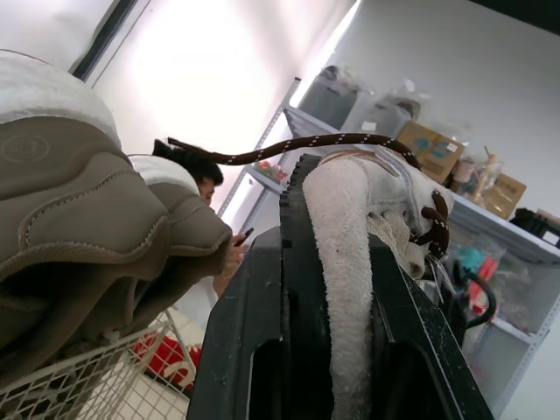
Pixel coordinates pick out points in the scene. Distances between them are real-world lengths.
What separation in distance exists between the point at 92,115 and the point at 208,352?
141 mm

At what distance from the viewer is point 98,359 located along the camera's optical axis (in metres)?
0.210

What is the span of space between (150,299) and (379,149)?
0.587ft

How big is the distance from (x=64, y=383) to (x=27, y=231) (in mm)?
142

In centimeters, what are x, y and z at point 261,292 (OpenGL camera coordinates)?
(-0.4, -1.4, -6.0)

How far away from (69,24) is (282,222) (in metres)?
1.128

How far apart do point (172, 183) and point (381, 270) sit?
20.4cm

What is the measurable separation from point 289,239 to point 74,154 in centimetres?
11.0

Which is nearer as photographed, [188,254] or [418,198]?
[418,198]

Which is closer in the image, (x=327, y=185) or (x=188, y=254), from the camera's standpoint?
(x=327, y=185)

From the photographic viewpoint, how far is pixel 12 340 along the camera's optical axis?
0.458ft

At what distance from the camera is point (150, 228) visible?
135 millimetres

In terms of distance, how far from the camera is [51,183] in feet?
0.413

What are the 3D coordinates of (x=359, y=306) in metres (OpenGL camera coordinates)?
(0.013, -0.016, -0.059)

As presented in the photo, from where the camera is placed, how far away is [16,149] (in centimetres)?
12.6

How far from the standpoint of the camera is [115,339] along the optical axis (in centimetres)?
21.0

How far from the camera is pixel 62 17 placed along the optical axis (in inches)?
35.32

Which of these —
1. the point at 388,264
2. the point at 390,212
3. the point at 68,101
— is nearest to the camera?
the point at 388,264

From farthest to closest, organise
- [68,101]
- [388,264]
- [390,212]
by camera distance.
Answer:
[68,101]
[390,212]
[388,264]

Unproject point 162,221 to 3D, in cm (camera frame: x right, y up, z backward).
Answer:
(-4.9, -0.4, -14.1)

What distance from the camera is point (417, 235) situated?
115 mm

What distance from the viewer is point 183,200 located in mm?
224
